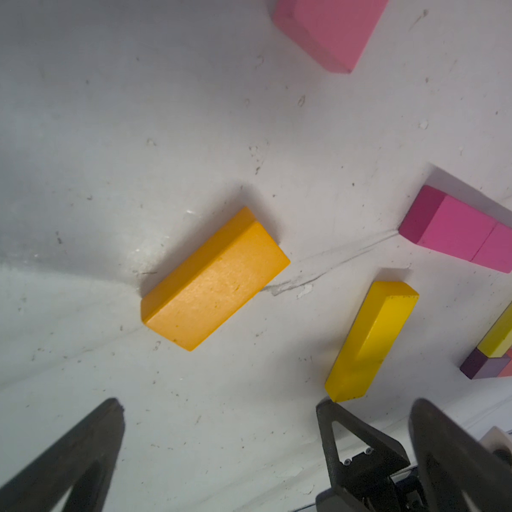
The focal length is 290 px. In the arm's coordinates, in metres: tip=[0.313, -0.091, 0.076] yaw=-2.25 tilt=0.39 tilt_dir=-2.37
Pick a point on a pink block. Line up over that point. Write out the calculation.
Pink block: pixel (443, 225)
Going straight down, the gripper lands at: (232, 320)
Offset right in the image ≈ 0.119 m
Offset up in the image ≈ 0.026 m
Image right, in the arm's axes = (cos(yaw), sin(yaw)) = (cos(-2.25), sin(-2.25)) = (-0.628, -0.778)
Image up, in the arm's axes = (-sin(yaw), cos(yaw)) = (0.778, -0.628)
Move = offset right * image right + offset up * image up = 0.119 * (-0.628, -0.778) + 0.026 * (0.778, -0.628) = (-0.055, -0.109) m
Target = tip + move = (0.313, -0.091) + (-0.055, -0.109) = (0.258, -0.200) m
Distance to move = sqrt((-0.055)^2 + (-0.109)^2) = 0.122 m
Lined up before the move (within 0.02 m)? 0.122 >= 0.02, so no
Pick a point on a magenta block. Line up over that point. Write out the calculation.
Magenta block: pixel (505, 246)
Going straight down, the gripper lands at: (232, 320)
Offset right in the image ≈ 0.188 m
Offset up in the image ≈ 0.000 m
Image right, in the arm's axes = (cos(yaw), sin(yaw)) = (cos(-2.25), sin(-2.25)) = (-0.628, -0.778)
Image up, in the arm's axes = (-sin(yaw), cos(yaw)) = (0.778, -0.628)
Move = offset right * image right + offset up * image up = 0.188 * (-0.628, -0.778) + 0.000 * (0.778, -0.628) = (-0.118, -0.146) m
Target = tip + move = (0.313, -0.091) + (-0.118, -0.146) = (0.195, -0.237) m
Distance to move = sqrt((-0.118)^2 + (-0.146)^2) = 0.188 m
Lined up before the move (within 0.02 m)? 0.188 >= 0.02, so no
